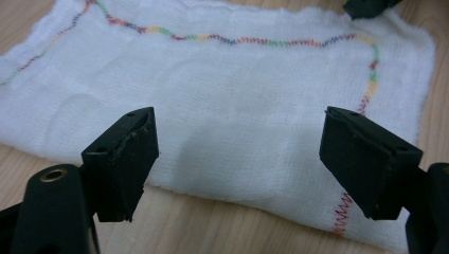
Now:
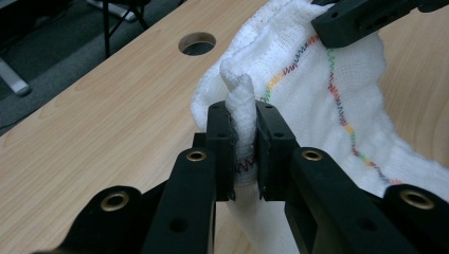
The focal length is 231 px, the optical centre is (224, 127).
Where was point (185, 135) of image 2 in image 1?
out of view
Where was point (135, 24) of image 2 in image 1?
out of view
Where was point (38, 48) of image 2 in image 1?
out of view
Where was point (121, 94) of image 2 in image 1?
out of view
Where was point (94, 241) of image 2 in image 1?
on the gripper
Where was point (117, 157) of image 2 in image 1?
out of view
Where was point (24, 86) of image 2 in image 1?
out of view
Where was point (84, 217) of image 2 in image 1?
on the gripper
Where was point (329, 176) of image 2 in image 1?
on the gripper
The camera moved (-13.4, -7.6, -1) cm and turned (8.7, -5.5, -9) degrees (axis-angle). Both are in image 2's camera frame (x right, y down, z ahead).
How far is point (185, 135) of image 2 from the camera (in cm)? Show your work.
In image 1: out of view, so can't triangulate
Depth ≈ 22.3 cm
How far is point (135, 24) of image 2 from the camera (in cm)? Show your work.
In image 1: out of view, so can't triangulate
Depth ≈ 150.7 cm
